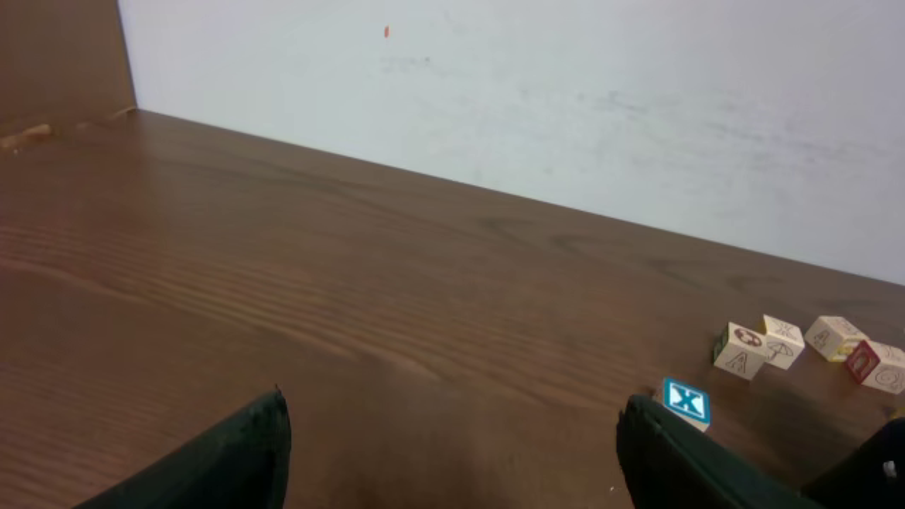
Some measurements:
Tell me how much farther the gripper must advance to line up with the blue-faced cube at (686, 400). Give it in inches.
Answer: 6.2 inches
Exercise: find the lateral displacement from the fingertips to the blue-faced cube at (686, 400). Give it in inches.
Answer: right 6.0 inches
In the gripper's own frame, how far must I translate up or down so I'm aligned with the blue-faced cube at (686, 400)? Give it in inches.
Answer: down 5.8 inches
